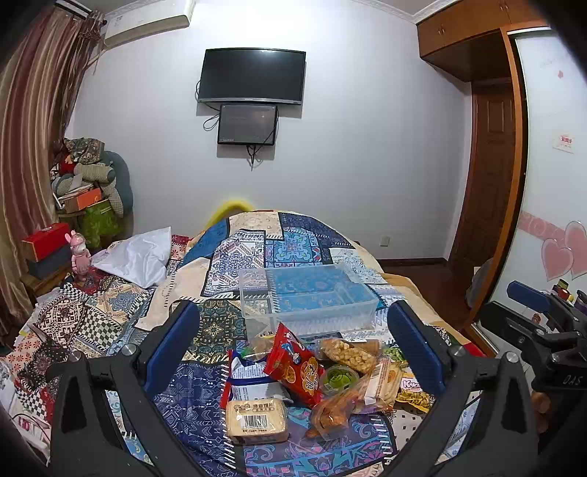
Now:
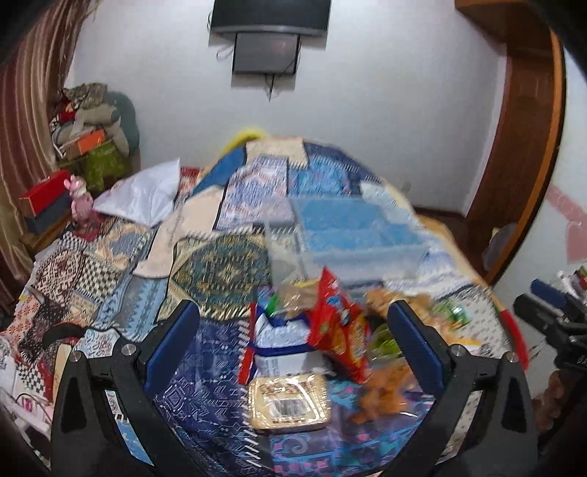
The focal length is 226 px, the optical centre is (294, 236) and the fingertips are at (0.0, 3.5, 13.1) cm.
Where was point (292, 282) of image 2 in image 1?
[260, 335]
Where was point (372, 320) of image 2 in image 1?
[325, 362]
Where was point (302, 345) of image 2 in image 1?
[264, 377]
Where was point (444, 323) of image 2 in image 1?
[392, 362]
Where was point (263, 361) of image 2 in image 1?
[237, 389]
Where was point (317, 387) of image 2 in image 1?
[276, 407]
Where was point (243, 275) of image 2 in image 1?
[225, 331]
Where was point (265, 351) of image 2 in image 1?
[237, 381]
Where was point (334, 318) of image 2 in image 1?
[286, 357]
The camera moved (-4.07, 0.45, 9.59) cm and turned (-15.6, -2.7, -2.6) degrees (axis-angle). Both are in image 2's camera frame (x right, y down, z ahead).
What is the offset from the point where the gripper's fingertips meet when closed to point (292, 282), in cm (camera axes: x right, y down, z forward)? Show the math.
Same point in image 1: (260, 335)
Lens distortion: too large to triangulate
Depth ≈ 27.2 cm
Right of the camera = (x − centre x) × depth / focal length = (292 − 294) × 27.2 / 226 = -0.2 cm
Down from the camera = (y − centre y) × depth / focal length = (282 − 236) × 27.2 / 226 = 5.5 cm
Offset = (right, down, depth) − fingertips = (-0.2, 5.5, 27.2) − (0.0, 3.5, 13.1) = (-0.2, 2.0, 14.1) cm
Is that point where the fingertips would close? no
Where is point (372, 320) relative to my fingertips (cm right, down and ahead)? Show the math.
Same point in image 1: (325, 362)
Lens distortion: too large to triangulate
Depth ≈ 26.1 cm
Right of the camera ≈ 10.0 cm
Down from the camera ≈ 10.6 cm
Offset = (right, down, depth) − fingertips = (10.0, 10.6, 26.1) − (0.0, 3.5, 13.1) = (10.0, 7.1, 13.0) cm
Is that point where the fingertips would close? no
